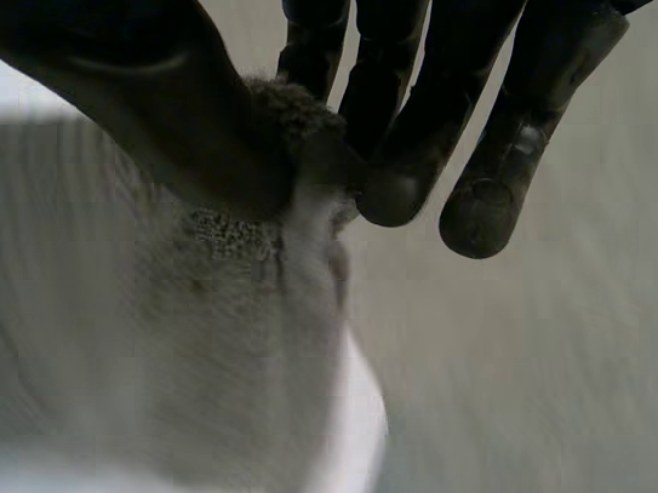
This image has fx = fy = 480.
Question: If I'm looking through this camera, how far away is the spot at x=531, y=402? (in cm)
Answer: 59.6 cm

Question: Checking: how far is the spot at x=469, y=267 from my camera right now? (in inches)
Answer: 22.5 in

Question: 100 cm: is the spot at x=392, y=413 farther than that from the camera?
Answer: no

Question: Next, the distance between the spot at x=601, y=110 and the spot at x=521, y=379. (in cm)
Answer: 32.4 cm

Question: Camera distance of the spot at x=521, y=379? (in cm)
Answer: 59.1 cm

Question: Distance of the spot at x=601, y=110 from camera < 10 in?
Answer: no

